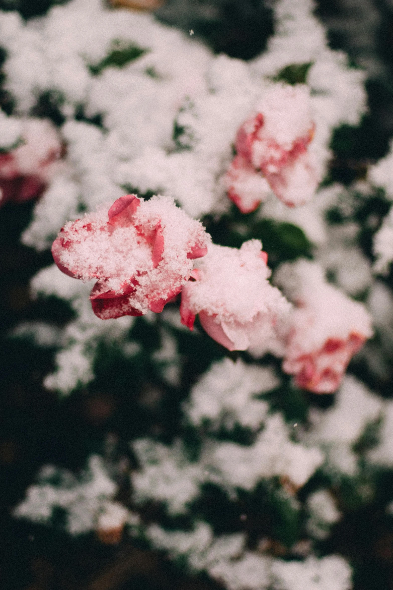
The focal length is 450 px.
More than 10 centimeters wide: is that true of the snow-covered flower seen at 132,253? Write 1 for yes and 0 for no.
0

